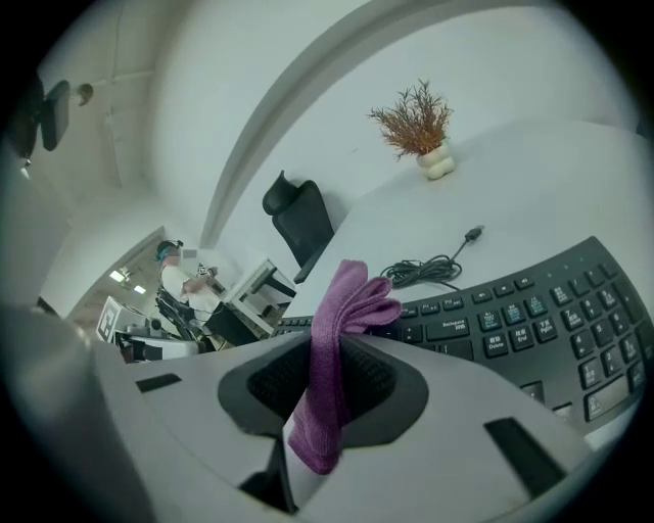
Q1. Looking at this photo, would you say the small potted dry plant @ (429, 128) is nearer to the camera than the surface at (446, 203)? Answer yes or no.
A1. no

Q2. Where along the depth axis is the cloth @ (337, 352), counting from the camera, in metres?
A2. 0.094

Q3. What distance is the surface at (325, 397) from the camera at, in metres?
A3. 0.082

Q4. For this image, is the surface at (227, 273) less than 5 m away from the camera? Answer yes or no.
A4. yes

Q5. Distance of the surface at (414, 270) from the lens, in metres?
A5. 0.172

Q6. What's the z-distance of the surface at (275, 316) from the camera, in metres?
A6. 2.216

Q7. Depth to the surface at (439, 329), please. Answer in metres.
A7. 0.100

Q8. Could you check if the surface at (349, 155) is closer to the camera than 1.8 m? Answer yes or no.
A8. yes

